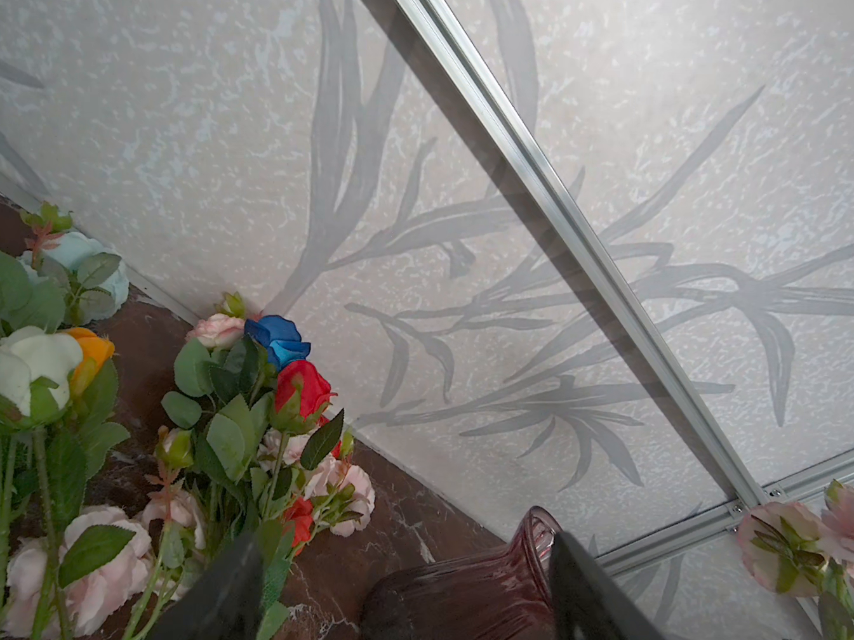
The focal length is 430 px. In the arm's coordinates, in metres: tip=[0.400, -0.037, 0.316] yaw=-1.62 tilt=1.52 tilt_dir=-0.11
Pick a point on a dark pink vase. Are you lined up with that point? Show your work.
Dark pink vase: pixel (456, 607)
Going straight down, the gripper lands: below the picture
Error right in the picture ≈ 0.284 m
Error up in the picture ≈ 0.151 m
Picture right, in the arm's axes = (cos(yaw), sin(yaw)) = (cos(-1.62), sin(-1.62)) = (-0.049, -0.999)
Picture up, in the arm's axes = (-sin(yaw), cos(yaw)) = (0.999, -0.049)
Move = error right × picture right + error up × picture up = 0.284 × (-0.049, -0.999) + 0.151 × (0.999, -0.049) = (0.137, -0.291) m
Goal = tip + move = (0.400, -0.037) + (0.137, -0.291) = (0.537, -0.328) m
Length of the move = √(0.137² + (-0.291)²) = 0.322 m
Lined up (within 0.02 m)? 0.322 ≥ 0.02, so no
